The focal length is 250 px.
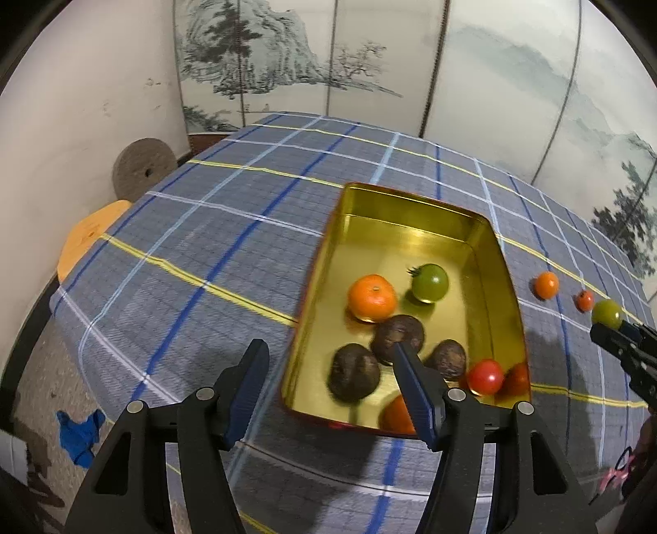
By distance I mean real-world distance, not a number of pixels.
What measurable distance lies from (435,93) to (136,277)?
3.178ft

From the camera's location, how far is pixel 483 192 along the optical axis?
15.46 inches

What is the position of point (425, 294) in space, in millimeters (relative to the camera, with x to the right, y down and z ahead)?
(85, 15, 211)

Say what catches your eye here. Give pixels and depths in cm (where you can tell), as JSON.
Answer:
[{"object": "green tomato", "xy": [430, 282], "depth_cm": 20.8}, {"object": "blue plaid cloth", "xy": [230, 230], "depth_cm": 27.5}, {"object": "blue rag", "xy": [80, 431]}, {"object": "grey disc", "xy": [142, 166], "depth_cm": 106.1}, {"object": "red tomato", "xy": [485, 376], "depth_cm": 15.8}, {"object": "orange board", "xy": [88, 234]}]

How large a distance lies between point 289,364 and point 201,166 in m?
0.40

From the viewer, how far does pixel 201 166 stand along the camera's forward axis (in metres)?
0.38

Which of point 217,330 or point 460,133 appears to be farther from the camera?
point 460,133

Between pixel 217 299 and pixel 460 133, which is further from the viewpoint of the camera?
pixel 460 133

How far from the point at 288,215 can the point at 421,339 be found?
209 mm

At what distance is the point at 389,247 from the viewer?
0.27 meters

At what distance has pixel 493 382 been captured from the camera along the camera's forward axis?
155 millimetres

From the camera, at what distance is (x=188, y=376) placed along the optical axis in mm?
169

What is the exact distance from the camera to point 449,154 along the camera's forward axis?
0.49 m

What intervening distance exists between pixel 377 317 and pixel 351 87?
106.3cm

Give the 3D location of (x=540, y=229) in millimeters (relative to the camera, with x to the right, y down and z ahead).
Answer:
(402, -93, 347)

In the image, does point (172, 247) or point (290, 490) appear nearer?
point (290, 490)

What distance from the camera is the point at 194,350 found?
18.4 centimetres

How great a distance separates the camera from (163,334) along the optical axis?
0.620 ft
